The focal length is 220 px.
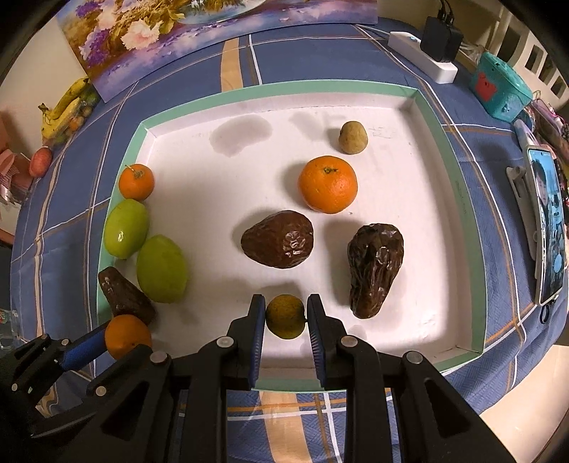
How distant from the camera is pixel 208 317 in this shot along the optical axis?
0.143m

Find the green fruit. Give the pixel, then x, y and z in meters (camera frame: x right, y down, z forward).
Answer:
(125,228), at (-0.122, -0.012, 0.137)

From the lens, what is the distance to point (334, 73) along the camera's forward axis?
18.5 cm

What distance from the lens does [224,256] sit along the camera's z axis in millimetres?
152

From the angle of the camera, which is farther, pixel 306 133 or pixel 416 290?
pixel 306 133

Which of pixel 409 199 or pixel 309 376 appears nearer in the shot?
pixel 309 376

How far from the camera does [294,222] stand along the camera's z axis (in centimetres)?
12.2

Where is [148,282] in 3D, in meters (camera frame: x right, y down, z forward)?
(-0.090, 0.026, 0.124)

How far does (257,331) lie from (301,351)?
0.192ft

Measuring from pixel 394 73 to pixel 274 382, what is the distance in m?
0.330

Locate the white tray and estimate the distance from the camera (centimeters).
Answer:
(409, 321), 12.4 centimeters

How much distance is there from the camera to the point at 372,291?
0.348 feet

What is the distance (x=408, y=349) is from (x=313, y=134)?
182 mm

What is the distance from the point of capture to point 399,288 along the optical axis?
0.131 m

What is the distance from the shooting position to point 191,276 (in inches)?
5.97

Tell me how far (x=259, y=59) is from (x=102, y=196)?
0.263m

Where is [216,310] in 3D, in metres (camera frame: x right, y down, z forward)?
(-0.047, 0.046, 0.143)

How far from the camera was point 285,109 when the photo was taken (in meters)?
0.179

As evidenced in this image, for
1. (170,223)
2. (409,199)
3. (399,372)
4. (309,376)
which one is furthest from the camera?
(170,223)
